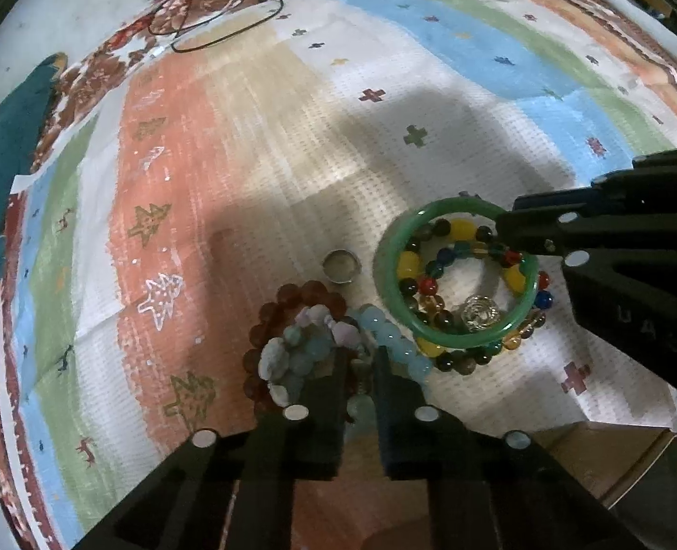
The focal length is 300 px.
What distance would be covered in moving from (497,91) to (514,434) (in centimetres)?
23.4

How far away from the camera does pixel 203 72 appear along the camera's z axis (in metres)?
0.253

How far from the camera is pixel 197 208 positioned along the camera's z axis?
0.185m

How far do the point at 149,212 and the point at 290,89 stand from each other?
0.149 metres

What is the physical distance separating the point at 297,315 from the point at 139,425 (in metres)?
0.129

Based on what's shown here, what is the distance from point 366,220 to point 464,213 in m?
0.055

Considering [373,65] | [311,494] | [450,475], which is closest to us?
[450,475]

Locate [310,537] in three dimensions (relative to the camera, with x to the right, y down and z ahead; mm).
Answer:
(-18, 131, 106)

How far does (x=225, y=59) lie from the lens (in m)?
0.255

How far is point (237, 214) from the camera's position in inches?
6.98

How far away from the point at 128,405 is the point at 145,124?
270mm

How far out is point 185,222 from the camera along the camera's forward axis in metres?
0.182

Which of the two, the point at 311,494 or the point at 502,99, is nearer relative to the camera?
the point at 311,494

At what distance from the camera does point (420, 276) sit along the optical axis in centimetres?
14.6

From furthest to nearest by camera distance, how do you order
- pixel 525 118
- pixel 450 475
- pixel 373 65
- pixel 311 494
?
pixel 373 65, pixel 525 118, pixel 311 494, pixel 450 475

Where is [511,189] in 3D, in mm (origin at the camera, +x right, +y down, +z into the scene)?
(102, -52, 151)

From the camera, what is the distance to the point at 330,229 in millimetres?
163

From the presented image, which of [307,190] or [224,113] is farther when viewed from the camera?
[224,113]

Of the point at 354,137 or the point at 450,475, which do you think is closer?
the point at 450,475

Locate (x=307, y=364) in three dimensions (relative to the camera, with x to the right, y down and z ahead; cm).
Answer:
(-1.5, 4.3, 13.9)

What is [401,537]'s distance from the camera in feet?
0.336

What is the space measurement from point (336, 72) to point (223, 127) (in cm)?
10.4

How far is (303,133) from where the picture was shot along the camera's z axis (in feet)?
0.627
